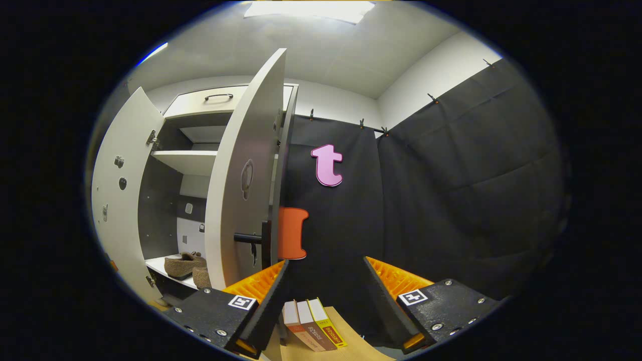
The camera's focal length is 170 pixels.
the point at (185, 192)/the point at (396, 170) farther from lens: the point at (396, 170)
the point at (334, 241) z-depth: 812 mm
estimated depth of the point at (435, 242): 549 mm
camera proximity the point at (417, 191) vs the point at (304, 69): the point at (417, 191)
the point at (301, 127) camera range: 1025 mm
